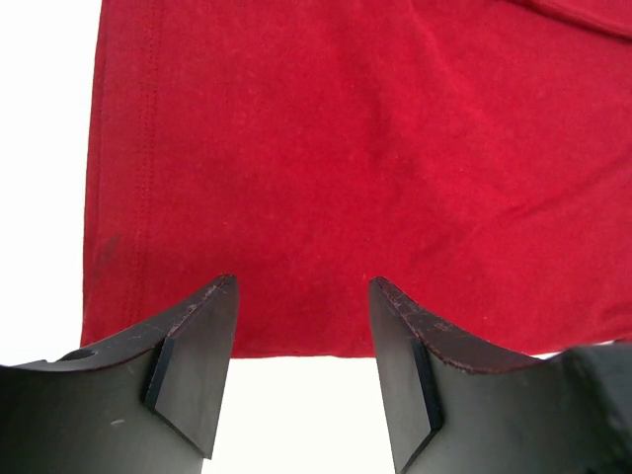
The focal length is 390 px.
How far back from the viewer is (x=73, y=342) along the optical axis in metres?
0.19

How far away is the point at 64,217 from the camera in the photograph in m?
0.19

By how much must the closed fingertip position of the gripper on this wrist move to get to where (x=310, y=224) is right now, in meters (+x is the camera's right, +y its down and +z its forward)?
(0.001, -0.027, 0.075)

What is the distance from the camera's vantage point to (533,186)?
268 mm

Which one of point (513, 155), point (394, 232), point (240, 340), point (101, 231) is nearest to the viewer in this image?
point (101, 231)

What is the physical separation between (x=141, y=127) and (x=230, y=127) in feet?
0.15

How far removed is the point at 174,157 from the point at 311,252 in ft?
0.30

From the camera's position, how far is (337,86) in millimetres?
227

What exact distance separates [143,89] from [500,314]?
25.7cm

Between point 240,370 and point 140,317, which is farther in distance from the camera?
point 240,370

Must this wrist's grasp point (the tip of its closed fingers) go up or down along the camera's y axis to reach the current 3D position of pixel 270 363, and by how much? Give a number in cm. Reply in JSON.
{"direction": "down", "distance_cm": 5.4}

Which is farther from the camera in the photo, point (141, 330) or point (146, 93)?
point (146, 93)

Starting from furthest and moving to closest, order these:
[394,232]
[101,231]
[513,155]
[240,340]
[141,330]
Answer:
[513,155] > [394,232] > [240,340] > [101,231] > [141,330]

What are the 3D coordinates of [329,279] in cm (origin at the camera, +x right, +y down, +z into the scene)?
(0.6, 2.2, 22.8)

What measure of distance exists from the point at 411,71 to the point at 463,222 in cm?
10.1

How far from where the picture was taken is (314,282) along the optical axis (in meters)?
0.23

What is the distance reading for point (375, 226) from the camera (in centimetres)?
23.5

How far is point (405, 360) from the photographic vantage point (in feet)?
0.29

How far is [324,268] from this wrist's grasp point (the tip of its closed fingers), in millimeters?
78

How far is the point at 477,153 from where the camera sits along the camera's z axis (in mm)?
253

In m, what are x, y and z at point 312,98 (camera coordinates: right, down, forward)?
(-0.004, -0.084, 0.223)

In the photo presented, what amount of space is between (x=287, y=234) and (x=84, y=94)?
0.13 m

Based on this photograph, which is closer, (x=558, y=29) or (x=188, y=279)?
(x=188, y=279)

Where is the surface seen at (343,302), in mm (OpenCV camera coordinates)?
(14, 36, 231)

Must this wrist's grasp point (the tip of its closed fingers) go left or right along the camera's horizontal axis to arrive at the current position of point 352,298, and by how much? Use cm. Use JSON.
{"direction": "right", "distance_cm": 2.6}

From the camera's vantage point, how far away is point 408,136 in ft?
0.78
